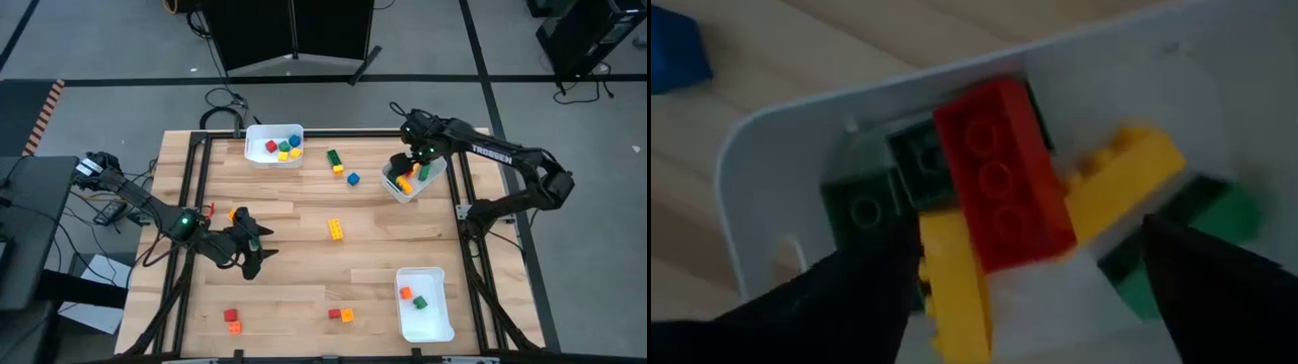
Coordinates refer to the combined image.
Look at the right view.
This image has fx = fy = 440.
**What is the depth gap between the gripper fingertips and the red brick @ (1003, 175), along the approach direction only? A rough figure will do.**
Along the gripper's pointing direction, the red brick @ (1003, 175) lies ahead of the fingertips by 0.05 m.

